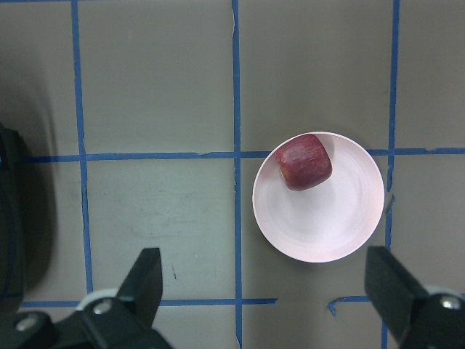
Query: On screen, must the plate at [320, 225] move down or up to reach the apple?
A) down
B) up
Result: B
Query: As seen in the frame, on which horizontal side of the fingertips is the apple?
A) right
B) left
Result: A
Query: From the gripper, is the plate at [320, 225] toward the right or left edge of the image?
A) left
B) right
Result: B
